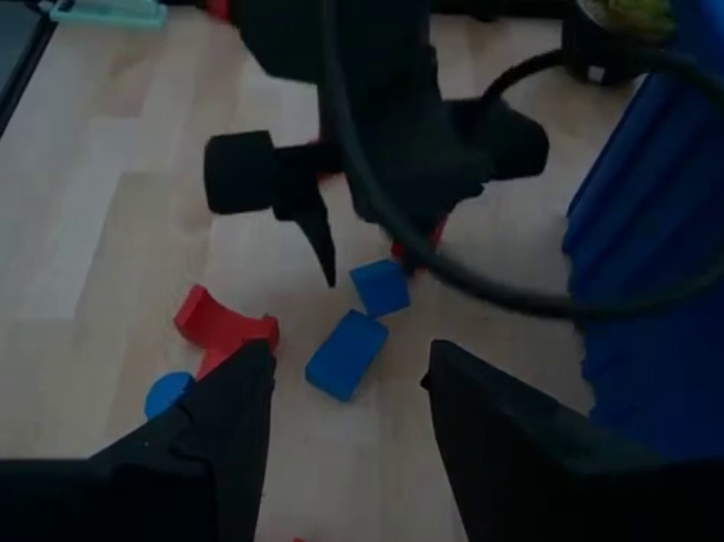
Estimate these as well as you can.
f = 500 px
Quick check: the blue block at column 345, row 353 wider than 4.9 cm?
No.
